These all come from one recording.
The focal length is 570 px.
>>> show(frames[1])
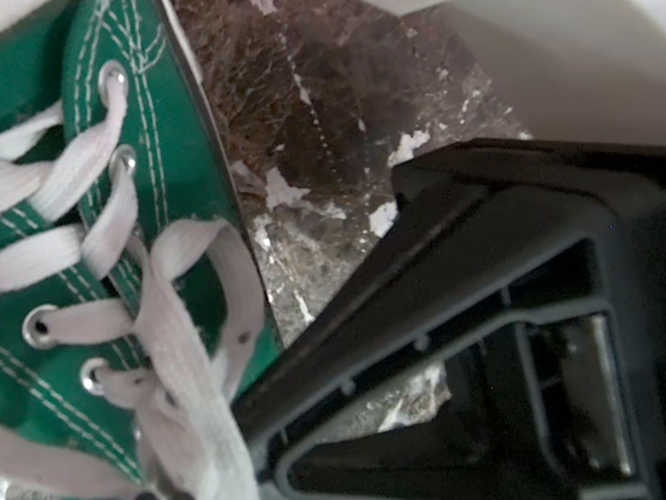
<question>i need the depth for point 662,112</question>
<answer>4.9 inches</answer>
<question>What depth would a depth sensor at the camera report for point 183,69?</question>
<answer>5.1 inches</answer>
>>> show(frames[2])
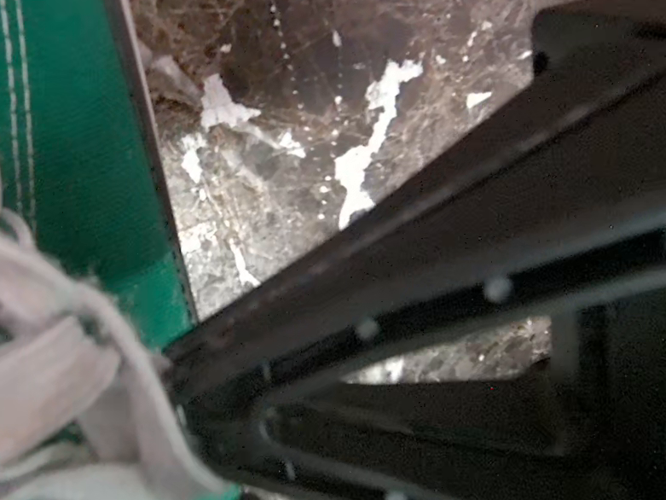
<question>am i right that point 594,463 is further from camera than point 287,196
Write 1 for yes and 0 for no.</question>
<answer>0</answer>
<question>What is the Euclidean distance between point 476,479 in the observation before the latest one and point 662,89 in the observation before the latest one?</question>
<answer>3.0 inches</answer>
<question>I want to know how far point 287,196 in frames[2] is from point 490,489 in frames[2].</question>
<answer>3.6 inches</answer>
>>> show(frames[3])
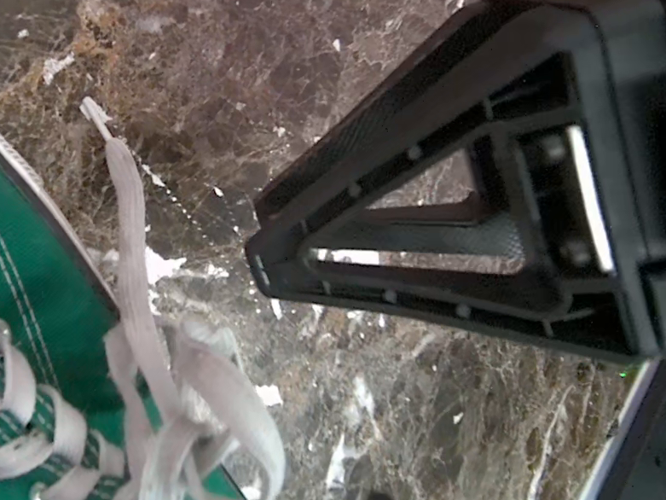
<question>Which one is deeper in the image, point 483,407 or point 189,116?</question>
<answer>point 483,407</answer>
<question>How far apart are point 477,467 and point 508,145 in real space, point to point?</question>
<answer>8.8 inches</answer>
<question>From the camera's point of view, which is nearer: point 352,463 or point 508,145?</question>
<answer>point 508,145</answer>
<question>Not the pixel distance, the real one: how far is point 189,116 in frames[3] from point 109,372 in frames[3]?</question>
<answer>3.9 inches</answer>
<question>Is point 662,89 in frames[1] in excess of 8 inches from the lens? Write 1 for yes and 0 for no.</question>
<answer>0</answer>
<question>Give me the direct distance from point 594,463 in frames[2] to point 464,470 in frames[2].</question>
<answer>0.8 inches</answer>
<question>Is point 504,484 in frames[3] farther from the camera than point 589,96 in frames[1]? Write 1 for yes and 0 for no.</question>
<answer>1</answer>
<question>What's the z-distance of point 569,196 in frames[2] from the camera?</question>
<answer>2.8 inches</answer>
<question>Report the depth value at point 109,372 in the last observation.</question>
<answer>6.1 inches</answer>
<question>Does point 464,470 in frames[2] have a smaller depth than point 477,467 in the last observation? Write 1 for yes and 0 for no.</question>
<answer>1</answer>
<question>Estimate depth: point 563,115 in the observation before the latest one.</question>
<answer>3.2 inches</answer>
